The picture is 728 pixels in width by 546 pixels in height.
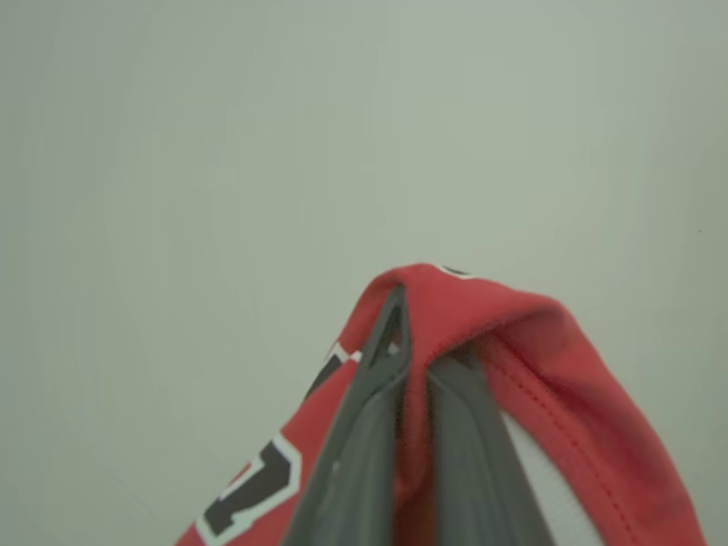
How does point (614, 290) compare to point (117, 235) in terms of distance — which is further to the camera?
point (614, 290)

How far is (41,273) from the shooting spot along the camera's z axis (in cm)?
42.8

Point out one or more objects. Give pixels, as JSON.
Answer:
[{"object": "red-and-white garment", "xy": [559, 351]}]

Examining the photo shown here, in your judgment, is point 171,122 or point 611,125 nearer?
point 171,122

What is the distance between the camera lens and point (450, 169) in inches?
19.70

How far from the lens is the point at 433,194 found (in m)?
0.494

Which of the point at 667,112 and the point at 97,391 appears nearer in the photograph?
the point at 97,391

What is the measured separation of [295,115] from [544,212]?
29.2 cm

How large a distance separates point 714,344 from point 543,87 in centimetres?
37.6

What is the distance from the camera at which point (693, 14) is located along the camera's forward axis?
0.541 meters

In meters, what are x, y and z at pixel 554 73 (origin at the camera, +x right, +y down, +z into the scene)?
(0.225, -0.237, 0.525)

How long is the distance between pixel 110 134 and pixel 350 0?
287mm

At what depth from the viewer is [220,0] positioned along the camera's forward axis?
490 millimetres

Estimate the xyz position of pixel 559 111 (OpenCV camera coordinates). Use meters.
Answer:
(0.230, -0.191, 0.521)

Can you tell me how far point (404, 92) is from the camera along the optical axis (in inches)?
19.94

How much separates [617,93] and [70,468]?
680 mm

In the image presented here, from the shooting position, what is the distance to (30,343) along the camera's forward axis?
40.6 cm

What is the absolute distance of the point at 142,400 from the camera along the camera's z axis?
41.5 cm
